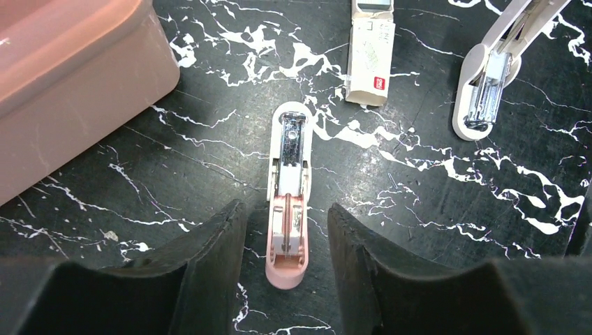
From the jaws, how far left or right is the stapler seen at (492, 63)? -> 14.3 cm right
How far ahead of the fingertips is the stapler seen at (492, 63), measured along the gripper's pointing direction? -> 10.8 cm
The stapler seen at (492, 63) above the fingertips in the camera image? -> yes
